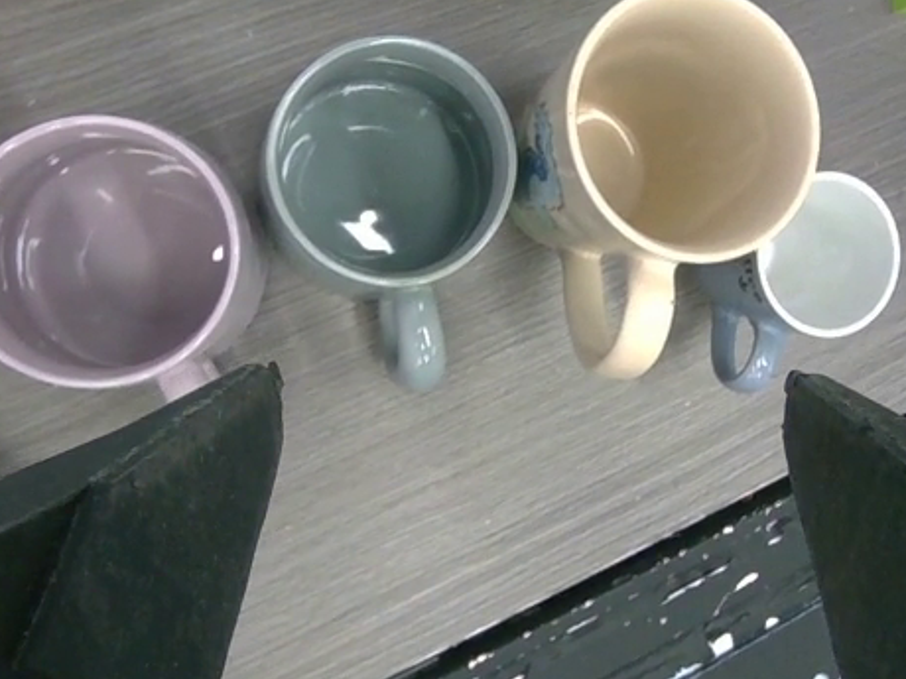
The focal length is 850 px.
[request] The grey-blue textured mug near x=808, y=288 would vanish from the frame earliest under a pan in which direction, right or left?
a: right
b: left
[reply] b: left
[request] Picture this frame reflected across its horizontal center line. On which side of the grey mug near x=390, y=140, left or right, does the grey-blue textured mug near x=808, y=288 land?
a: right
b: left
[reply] a: right
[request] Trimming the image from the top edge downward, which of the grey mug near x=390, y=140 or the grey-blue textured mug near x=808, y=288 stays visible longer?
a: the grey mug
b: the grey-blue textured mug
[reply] b: the grey-blue textured mug
